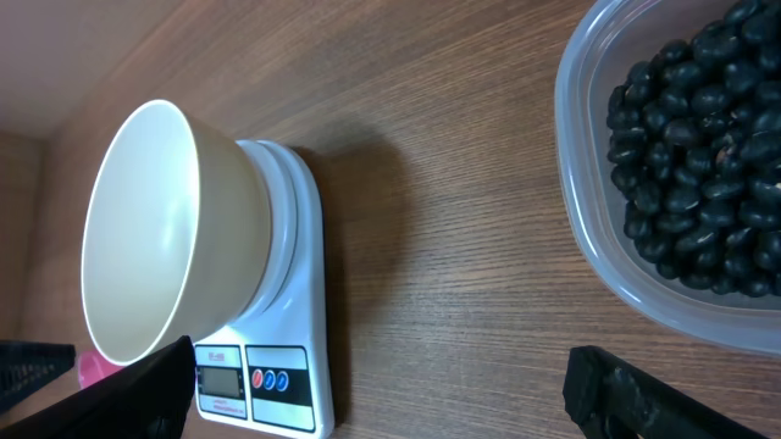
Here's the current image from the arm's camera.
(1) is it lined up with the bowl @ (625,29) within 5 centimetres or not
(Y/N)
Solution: N
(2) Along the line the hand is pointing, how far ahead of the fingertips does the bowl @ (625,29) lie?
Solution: 7.0 centimetres
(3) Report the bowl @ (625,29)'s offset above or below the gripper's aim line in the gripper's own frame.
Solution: 7.4 centimetres up
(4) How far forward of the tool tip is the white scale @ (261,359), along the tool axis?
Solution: 14.2 centimetres
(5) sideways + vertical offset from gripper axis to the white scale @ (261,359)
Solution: 9.0 centimetres left, 13.7 centimetres down
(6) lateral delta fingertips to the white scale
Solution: 9.0 centimetres left
